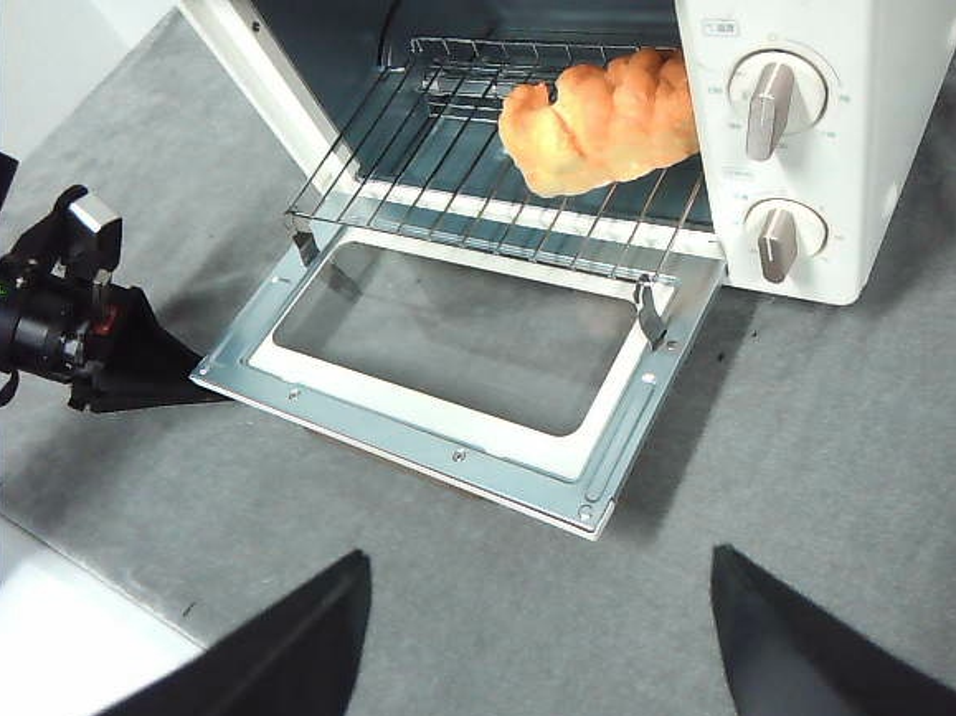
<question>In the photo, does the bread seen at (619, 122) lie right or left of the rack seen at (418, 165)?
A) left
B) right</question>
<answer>B) right</answer>
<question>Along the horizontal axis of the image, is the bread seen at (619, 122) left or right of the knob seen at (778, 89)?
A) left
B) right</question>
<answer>A) left</answer>
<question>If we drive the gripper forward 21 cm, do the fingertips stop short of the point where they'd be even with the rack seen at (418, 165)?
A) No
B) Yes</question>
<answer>B) Yes</answer>
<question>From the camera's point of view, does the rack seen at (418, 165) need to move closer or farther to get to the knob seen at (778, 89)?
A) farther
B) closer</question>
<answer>B) closer</answer>
